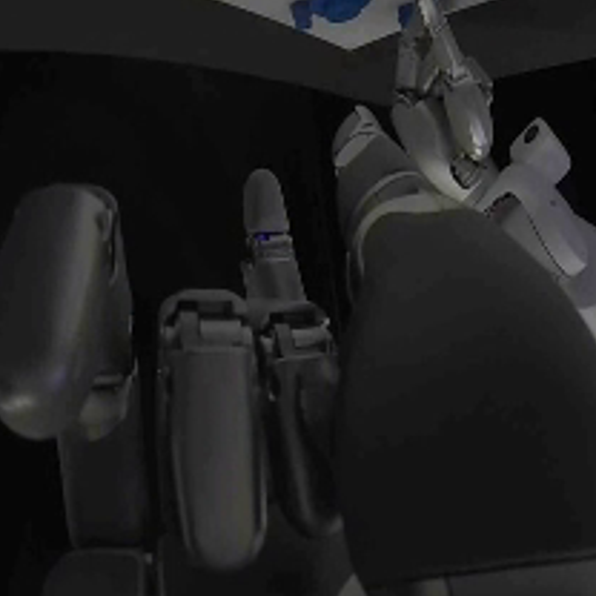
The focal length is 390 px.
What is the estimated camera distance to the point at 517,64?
1.898 feet

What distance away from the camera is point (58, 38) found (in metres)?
0.30

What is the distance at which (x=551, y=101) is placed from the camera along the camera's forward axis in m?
0.97

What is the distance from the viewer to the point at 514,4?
35.4 centimetres

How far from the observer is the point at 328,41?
0.45 meters

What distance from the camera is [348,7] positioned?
31.8 centimetres

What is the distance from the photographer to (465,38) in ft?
1.52

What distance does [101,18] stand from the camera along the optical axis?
0.29 metres

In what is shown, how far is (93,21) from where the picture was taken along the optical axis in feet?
0.95
